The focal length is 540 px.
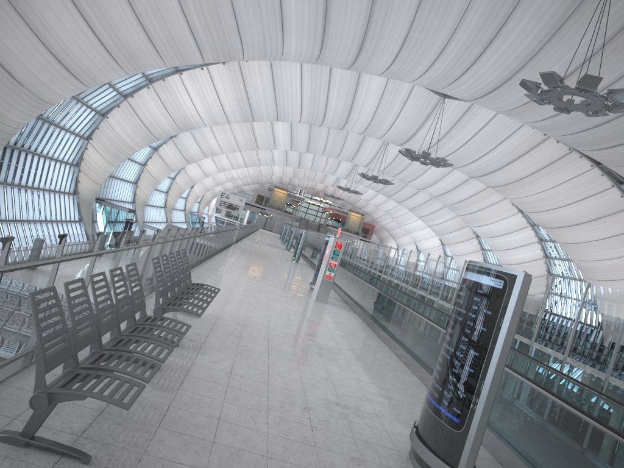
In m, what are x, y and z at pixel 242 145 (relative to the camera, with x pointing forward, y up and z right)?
(62.77, 10.30, -8.10)

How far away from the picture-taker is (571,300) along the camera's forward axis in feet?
26.4

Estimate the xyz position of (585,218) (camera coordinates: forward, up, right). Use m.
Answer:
(44.64, 1.28, 22.63)

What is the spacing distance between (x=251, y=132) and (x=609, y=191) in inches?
1414

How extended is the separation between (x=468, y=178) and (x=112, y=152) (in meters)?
37.2

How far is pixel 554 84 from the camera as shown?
61.6ft

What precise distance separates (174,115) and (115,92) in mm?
5538

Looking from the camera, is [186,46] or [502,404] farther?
[186,46]

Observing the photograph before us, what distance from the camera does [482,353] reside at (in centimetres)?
429

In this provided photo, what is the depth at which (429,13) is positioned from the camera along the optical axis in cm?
2374

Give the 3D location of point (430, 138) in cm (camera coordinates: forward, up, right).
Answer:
(4445, 789, 975)

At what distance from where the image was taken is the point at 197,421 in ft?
13.9

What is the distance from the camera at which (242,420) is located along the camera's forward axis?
4572mm

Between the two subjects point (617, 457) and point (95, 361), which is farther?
point (617, 457)

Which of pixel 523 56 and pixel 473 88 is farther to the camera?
pixel 473 88

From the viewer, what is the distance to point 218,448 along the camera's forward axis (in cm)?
388

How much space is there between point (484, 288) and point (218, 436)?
7.95 ft

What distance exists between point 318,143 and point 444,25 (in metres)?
37.9

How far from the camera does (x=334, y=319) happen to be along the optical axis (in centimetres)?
1235

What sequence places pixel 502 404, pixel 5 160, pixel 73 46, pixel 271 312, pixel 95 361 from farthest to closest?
pixel 5 160 → pixel 73 46 → pixel 271 312 → pixel 502 404 → pixel 95 361

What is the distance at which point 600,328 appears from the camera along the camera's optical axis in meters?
7.21

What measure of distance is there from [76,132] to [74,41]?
1613 centimetres

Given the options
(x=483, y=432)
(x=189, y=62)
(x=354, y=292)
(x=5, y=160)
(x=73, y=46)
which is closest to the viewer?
(x=483, y=432)
